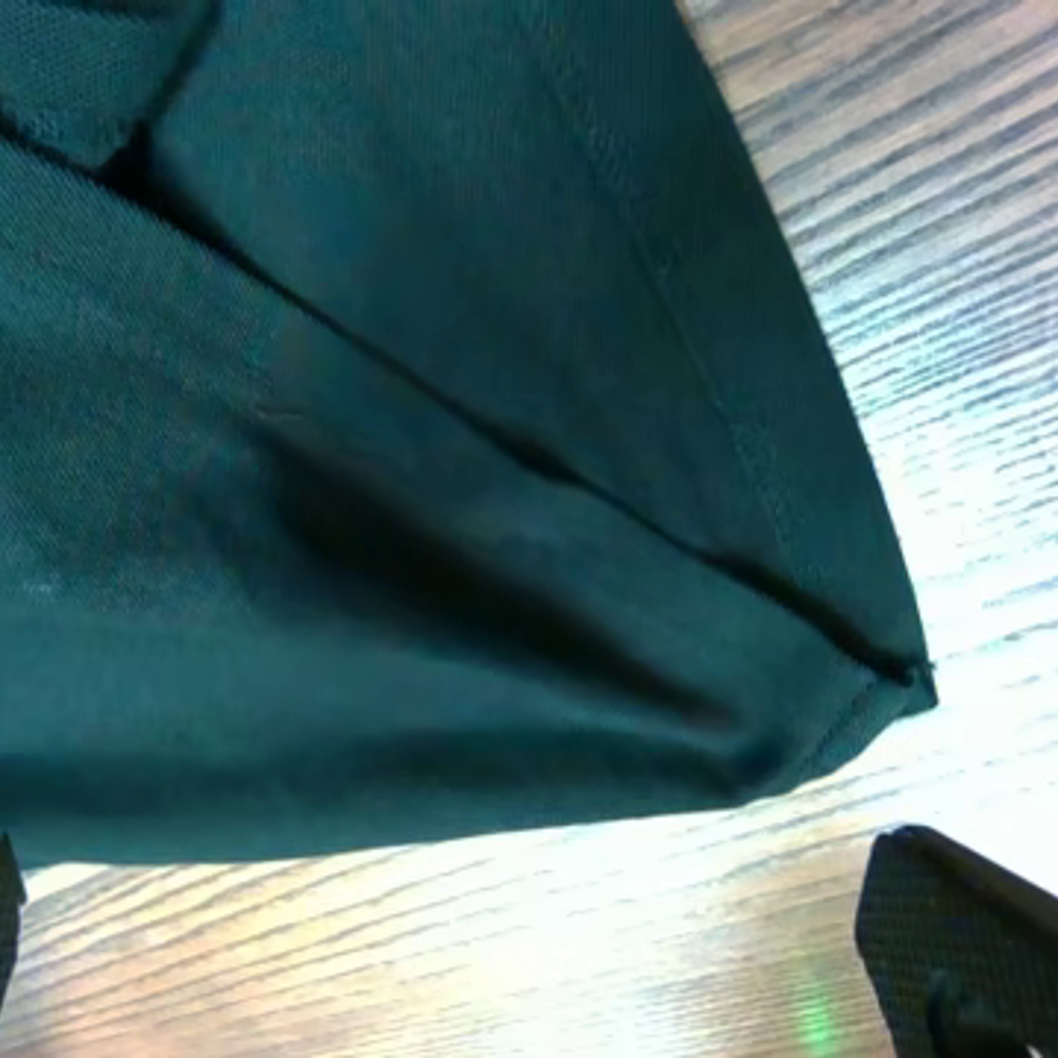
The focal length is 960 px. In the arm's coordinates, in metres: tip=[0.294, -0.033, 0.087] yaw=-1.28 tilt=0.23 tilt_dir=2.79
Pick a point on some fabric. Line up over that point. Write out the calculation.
Fabric: at (189, 468)
Where the gripper would land: (514, 418)
Gap right in the image ≈ -0.060 m
Gap up in the image ≈ -0.013 m
Image right, in the arm's axes = (cos(yaw), sin(yaw)) = (cos(-1.28), sin(-1.28)) = (0.287, -0.958)
Image up, in the arm's axes = (-sin(yaw), cos(yaw)) = (0.958, 0.287)
Move = gap right * image right + gap up * image up = -0.060 * (0.287, -0.958) + (-0.013) * (0.958, 0.287) = (-0.030, 0.054) m
Goal = tip + move = (0.294, -0.033) + (-0.030, 0.054) = (0.264, 0.021) m
Distance to move = sqrt((-0.030)^2 + 0.054^2) = 0.062 m
Already lined up (within 0.02 m)? 0.062 >= 0.02, so no
